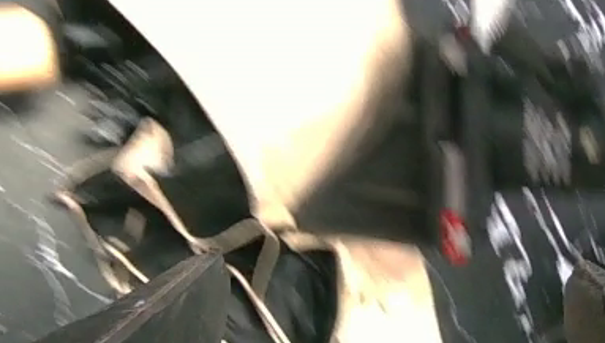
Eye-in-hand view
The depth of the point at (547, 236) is 16.4 inches.
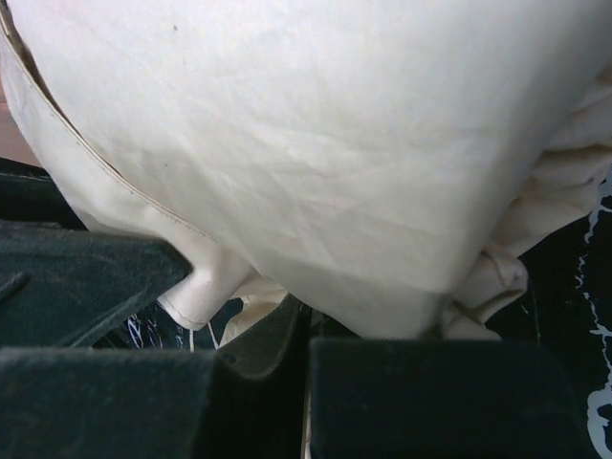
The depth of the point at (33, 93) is 4.1 inches.
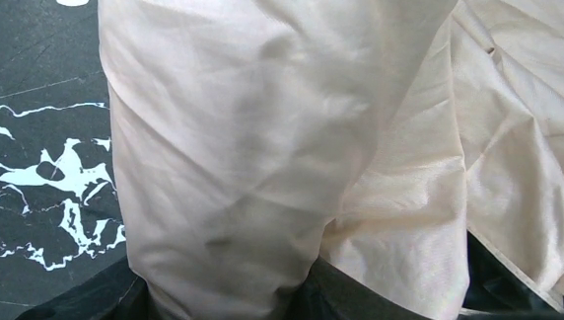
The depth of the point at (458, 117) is 5.0 inches.
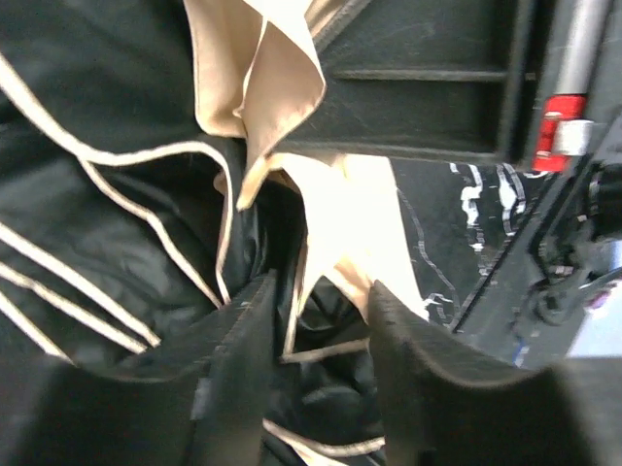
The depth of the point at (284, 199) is 6.0 inches.
